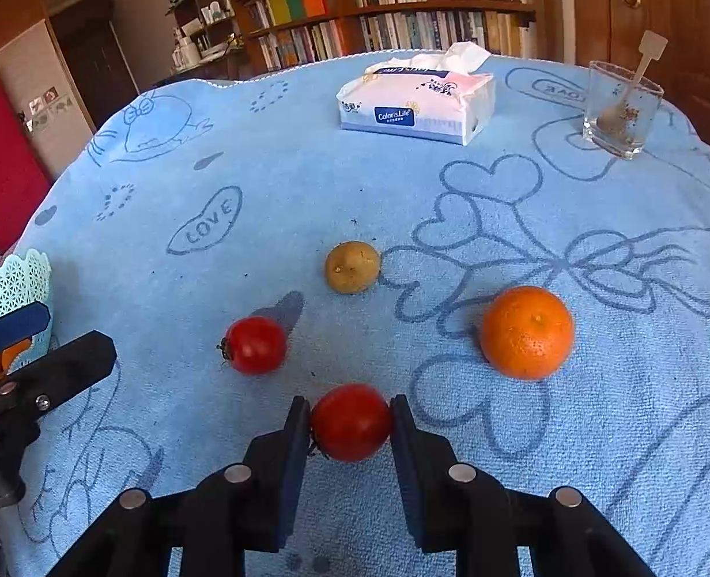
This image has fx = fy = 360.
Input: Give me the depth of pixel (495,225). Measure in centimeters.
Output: 19.8 cm.
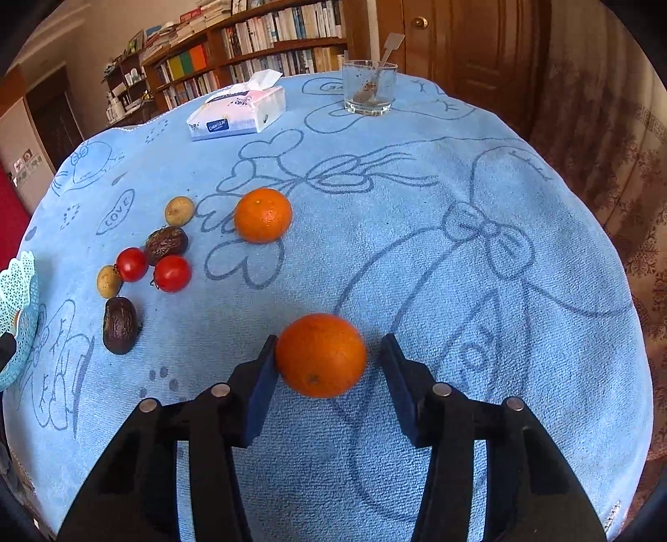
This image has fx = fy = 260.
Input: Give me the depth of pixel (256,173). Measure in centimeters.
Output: 22.8 cm.
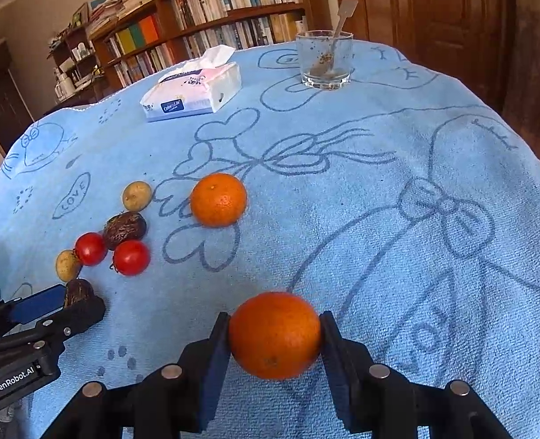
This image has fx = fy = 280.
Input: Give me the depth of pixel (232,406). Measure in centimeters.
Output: 11.2 cm.
